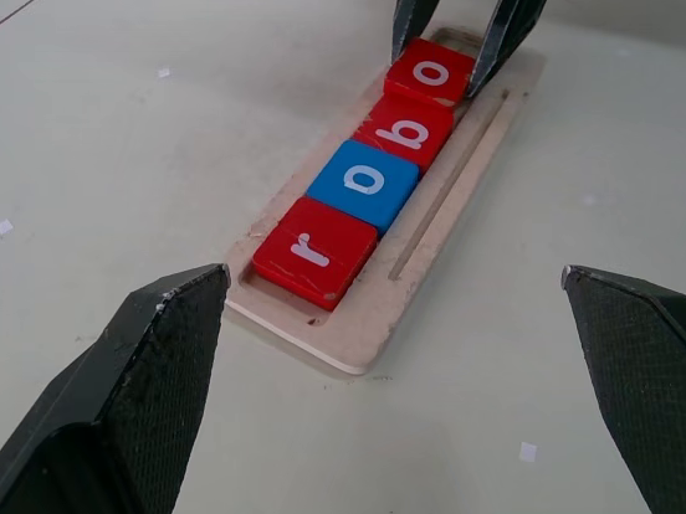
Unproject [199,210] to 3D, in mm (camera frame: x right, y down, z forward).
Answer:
(-52, -17, 179)

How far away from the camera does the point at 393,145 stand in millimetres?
181

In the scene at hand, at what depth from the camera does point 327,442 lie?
13.5cm

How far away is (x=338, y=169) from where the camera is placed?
0.570 ft

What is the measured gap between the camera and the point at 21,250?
0.170 meters

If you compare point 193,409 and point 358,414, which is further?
point 358,414

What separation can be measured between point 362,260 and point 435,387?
4.5 cm

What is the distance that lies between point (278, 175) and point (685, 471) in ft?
0.502

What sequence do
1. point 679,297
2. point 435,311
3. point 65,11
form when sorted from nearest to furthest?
point 679,297 < point 435,311 < point 65,11

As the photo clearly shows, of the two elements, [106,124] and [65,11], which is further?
[65,11]

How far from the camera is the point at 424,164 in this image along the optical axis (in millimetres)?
177

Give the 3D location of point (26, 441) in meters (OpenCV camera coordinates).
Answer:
(-0.036, 0.021, 0.056)

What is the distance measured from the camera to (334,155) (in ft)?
0.581

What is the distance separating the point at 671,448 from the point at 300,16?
9.19 inches

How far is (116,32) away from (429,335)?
203 mm

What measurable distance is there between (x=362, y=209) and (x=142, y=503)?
0.115 m

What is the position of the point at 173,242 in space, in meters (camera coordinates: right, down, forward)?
(-0.059, -0.005, 0.171)

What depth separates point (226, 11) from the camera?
0.240 meters

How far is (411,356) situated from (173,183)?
0.360ft

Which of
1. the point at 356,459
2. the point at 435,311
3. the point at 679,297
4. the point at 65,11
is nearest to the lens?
the point at 679,297

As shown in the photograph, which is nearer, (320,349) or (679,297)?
(679,297)

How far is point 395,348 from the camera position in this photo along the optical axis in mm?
148

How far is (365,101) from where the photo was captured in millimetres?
202
